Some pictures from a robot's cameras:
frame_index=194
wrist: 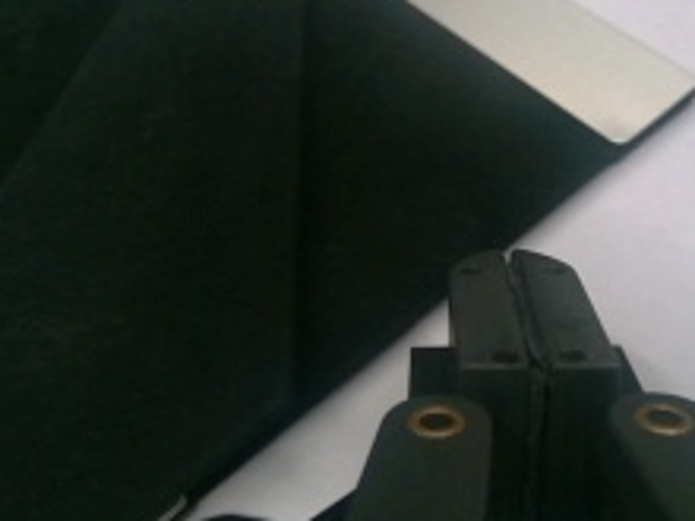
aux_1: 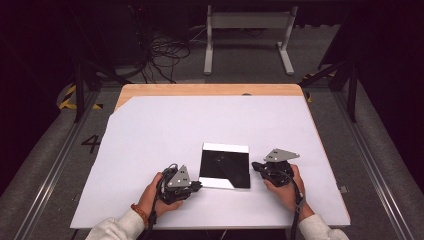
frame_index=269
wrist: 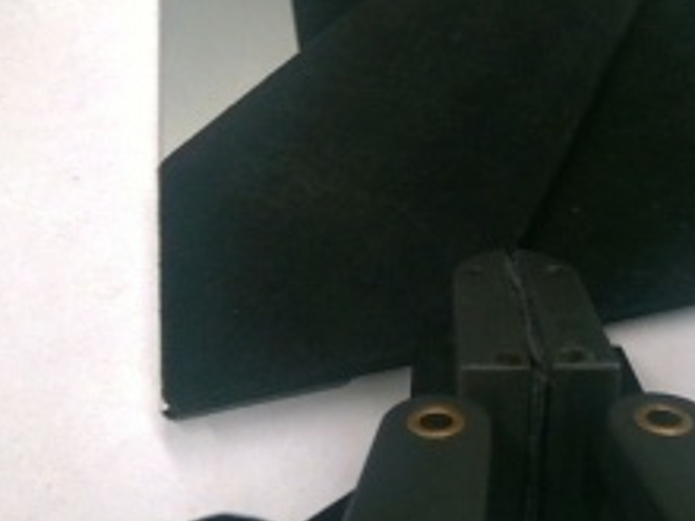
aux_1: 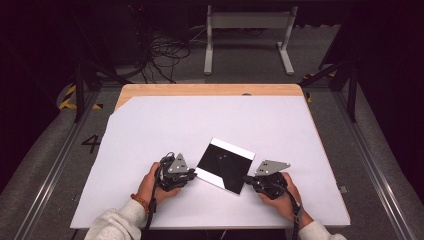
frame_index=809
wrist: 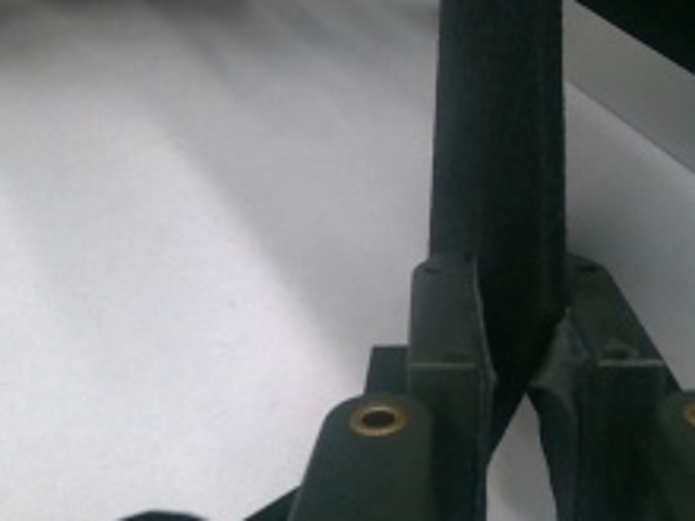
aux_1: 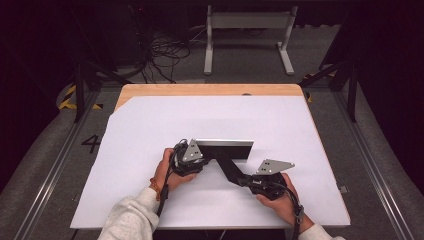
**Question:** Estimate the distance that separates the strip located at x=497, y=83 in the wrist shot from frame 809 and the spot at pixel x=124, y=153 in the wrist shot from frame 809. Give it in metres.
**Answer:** 0.140 metres.

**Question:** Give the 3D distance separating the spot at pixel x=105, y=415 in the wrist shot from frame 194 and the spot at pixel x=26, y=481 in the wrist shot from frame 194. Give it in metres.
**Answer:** 0.015 metres.

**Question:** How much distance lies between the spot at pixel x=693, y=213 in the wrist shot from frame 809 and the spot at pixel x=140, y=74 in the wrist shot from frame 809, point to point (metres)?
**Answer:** 0.167 metres.

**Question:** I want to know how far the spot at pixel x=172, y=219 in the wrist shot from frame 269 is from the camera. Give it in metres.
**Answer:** 0.134 metres.

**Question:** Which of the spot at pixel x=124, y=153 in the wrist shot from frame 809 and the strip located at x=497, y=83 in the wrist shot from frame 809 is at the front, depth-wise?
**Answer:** The strip located at x=497, y=83 in the wrist shot from frame 809.

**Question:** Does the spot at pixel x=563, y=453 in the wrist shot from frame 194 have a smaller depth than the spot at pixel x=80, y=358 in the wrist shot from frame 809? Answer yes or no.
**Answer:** Yes.

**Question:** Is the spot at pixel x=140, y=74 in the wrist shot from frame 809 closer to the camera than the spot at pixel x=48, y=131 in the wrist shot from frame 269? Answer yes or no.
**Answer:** No.

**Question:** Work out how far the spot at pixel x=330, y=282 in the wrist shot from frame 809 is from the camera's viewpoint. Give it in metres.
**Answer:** 0.157 metres.

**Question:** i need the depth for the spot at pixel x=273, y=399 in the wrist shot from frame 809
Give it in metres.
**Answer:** 0.143 metres.

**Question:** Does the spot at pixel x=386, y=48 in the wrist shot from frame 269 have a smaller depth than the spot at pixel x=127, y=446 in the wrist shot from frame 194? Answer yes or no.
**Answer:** No.

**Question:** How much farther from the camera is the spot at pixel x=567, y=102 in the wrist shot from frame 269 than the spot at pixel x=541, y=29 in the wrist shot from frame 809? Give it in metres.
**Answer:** 0.043 metres.

